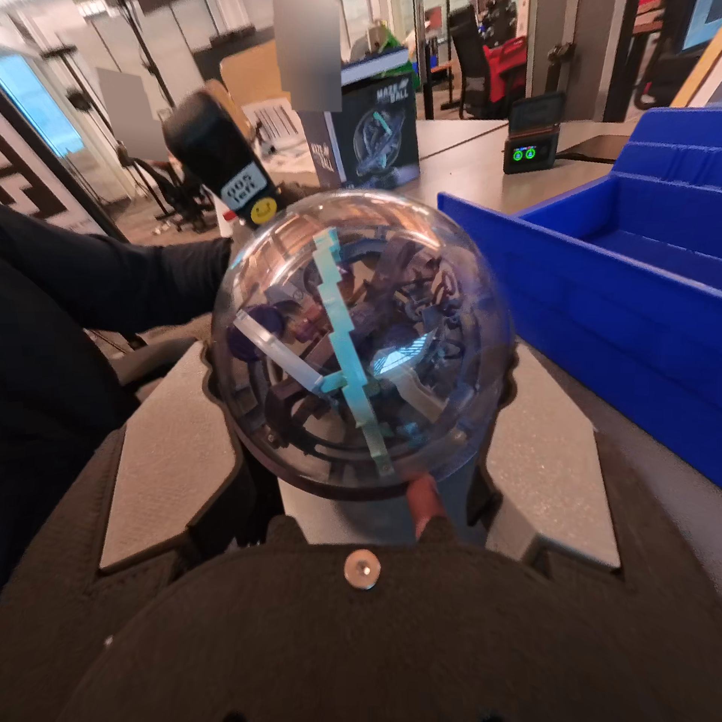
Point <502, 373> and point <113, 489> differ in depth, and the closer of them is point <113, 489>.
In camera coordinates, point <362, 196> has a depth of 13.4 cm.
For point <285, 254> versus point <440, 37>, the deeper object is point <440, 37>.
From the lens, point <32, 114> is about 460.6 cm away.
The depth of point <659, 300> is 13.3 cm.
